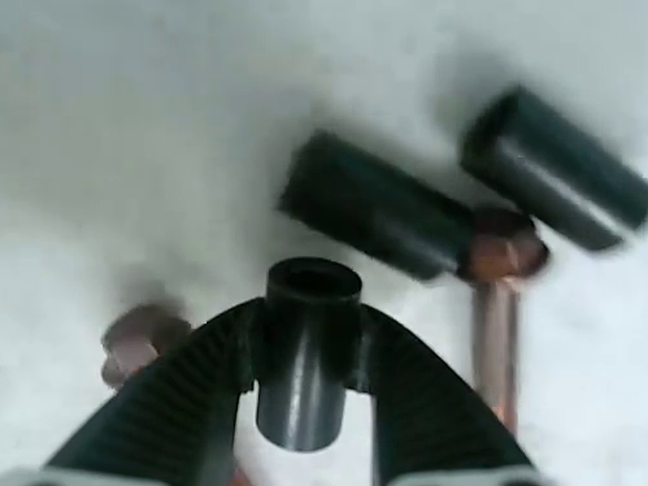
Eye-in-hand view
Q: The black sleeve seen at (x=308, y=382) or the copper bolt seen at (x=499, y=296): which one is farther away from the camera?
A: the copper bolt
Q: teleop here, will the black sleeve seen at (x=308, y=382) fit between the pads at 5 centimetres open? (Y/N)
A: Y
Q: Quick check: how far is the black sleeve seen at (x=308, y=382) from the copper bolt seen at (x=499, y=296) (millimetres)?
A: 55 millimetres
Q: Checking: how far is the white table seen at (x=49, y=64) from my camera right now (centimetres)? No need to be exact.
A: 12 centimetres
